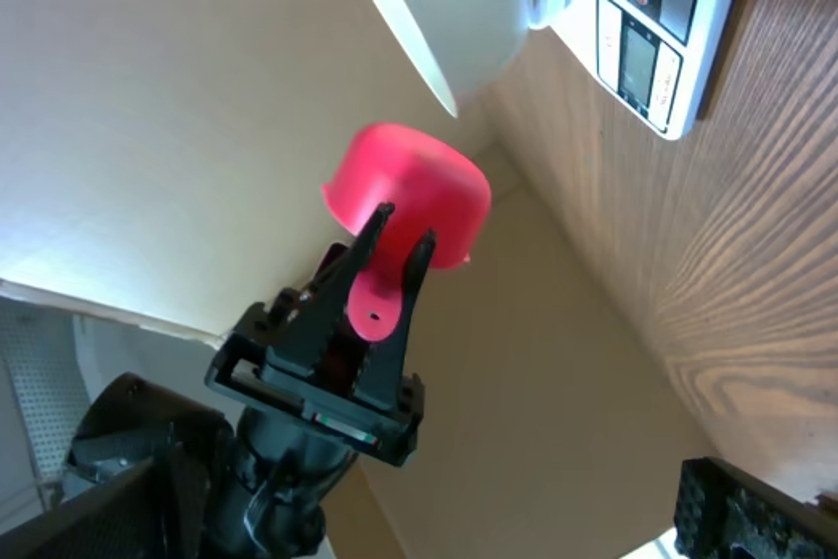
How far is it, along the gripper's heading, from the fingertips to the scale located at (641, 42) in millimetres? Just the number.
194
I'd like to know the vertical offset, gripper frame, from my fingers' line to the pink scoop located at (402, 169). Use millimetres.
20 up
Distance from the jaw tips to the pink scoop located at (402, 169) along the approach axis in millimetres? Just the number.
173
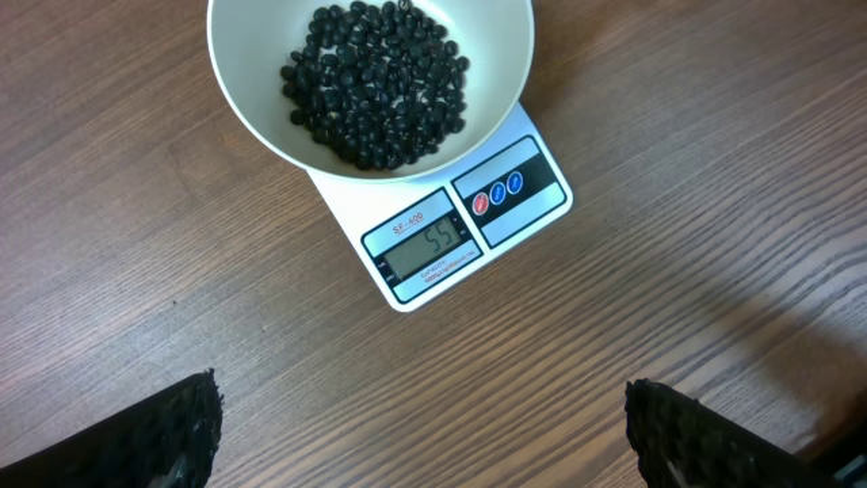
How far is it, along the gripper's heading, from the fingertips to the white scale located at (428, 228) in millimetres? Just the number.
207
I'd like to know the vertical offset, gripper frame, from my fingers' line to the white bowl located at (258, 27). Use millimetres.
74 up
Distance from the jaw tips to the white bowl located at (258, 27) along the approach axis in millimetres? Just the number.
212
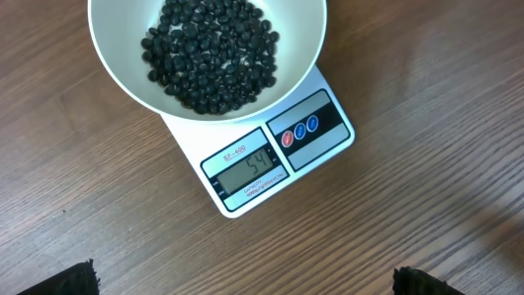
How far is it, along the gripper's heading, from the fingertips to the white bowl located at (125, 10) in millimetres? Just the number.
213
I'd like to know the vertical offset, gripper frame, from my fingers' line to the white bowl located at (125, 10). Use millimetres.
74 up
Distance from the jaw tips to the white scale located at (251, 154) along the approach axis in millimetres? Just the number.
208
